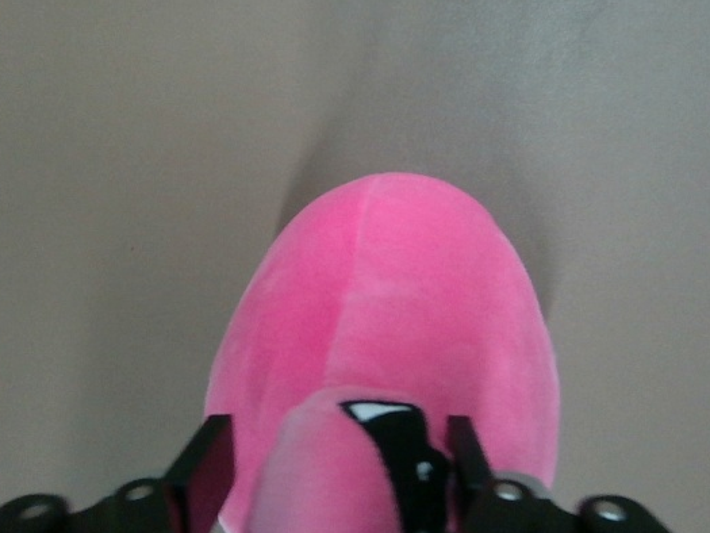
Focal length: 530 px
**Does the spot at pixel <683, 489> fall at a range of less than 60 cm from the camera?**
yes

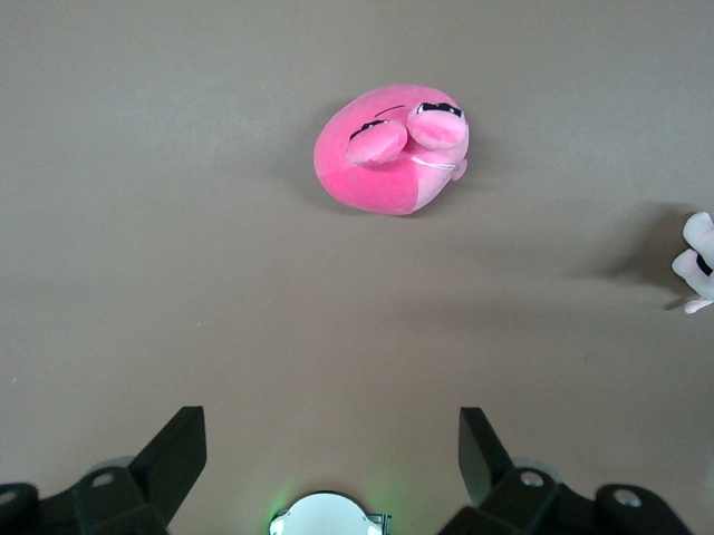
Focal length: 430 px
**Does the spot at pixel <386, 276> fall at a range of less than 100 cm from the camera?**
yes

